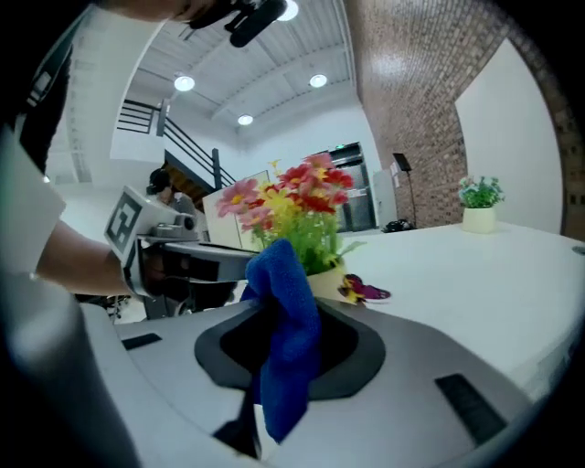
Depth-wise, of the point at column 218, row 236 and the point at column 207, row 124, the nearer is the point at column 218, row 236.
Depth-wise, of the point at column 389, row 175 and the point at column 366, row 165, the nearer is the point at column 389, row 175.
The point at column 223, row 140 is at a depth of 4.7 metres.
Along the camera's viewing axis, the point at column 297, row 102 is 4.6 metres out.
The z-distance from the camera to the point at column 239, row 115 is 4.7 metres.
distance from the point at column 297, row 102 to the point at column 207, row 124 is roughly 3.7 metres
